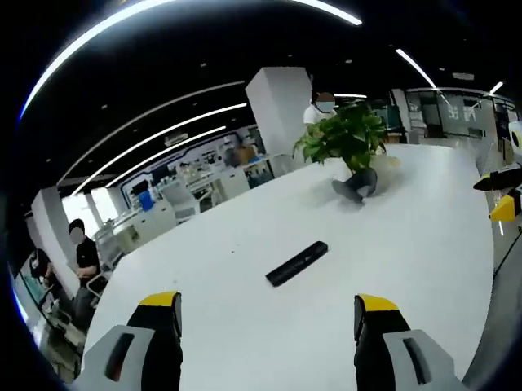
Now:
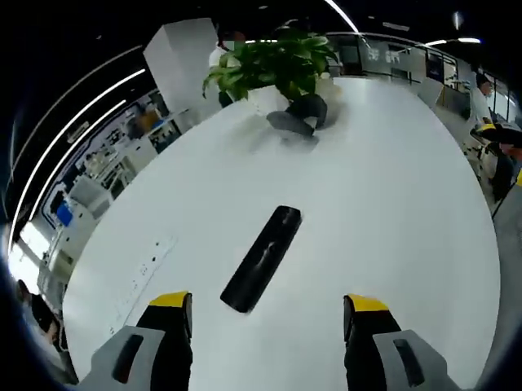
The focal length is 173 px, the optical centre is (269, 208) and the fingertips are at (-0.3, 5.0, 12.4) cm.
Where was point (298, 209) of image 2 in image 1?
[327, 245]
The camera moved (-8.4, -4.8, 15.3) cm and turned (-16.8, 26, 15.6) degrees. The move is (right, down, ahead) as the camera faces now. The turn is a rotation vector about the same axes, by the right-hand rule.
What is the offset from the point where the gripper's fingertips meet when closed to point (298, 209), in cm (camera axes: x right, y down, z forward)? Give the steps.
Match in image 1: (327, 245)
Lens distortion: too large to triangulate
Estimated depth ≈ 24.2 cm
Right of the camera = (x − centre x) × depth / focal length = (298 − 269) × 24.2 / 173 = 4.1 cm
Down from the camera = (y − centre y) × depth / focal length = (209 − 208) × 24.2 / 173 = 0.1 cm
Offset = (right, down, depth) − fingertips = (4.1, 0.1, 24.2) − (-0.3, 5.0, 12.4) = (4.4, -4.9, 11.8) cm
Between the fingers? no
